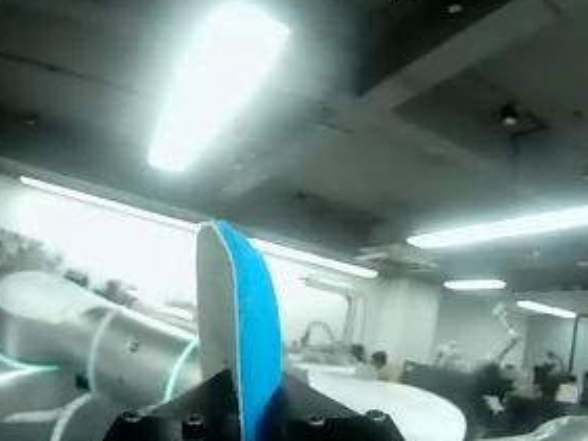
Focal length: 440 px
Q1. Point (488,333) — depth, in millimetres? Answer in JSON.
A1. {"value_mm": 6481}

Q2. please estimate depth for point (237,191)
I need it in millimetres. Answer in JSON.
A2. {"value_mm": 5109}

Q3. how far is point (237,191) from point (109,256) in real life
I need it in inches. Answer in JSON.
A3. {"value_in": 84.2}

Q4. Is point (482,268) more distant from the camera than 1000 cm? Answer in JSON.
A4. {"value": false}

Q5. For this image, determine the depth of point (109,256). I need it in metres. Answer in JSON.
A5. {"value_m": 5.708}

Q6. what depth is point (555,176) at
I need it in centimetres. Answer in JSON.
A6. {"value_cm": 398.4}

